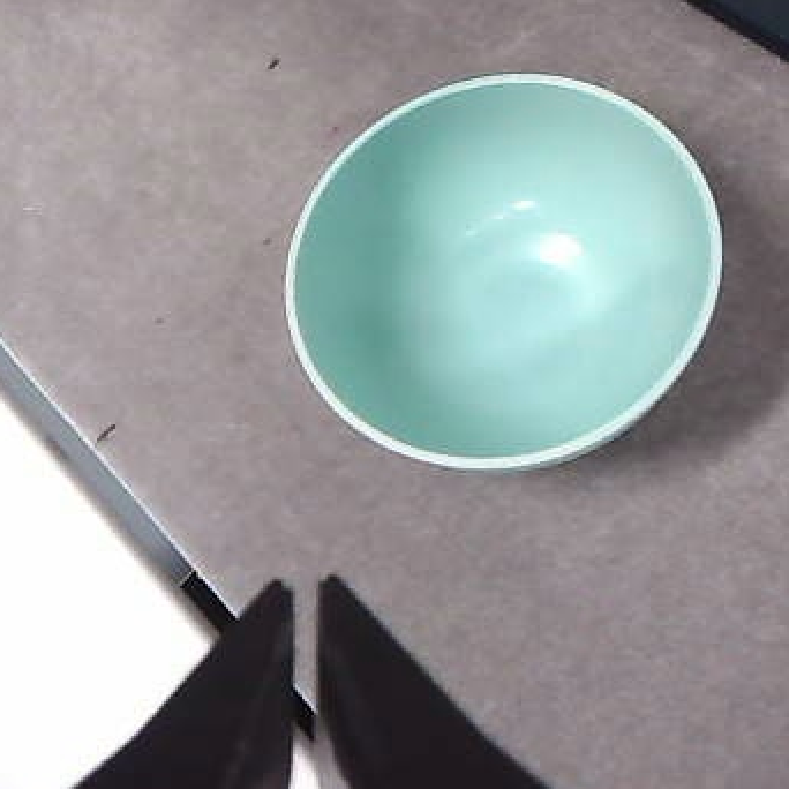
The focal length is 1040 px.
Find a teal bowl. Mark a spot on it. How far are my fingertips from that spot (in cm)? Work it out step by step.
Where the fingertips would meet: pixel (308, 613), depth ~ 12.3 cm
Teal bowl: pixel (506, 268), depth ~ 34.4 cm
Ahead = object depth - fingertip depth = 34.4 - 12.3 = 22.1 cm
Right of the fingertips ~ 6.7 cm
Down from the fingertips ~ -6.1 cm
Distance = sqrt(ahead**2 + right**2 + down**2) = sqrt(22.1**2 + 6.7**2 + (-6.1)**2) = 23.9 cm
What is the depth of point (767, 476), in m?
0.299
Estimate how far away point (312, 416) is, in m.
0.353
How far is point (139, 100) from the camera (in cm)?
42.4
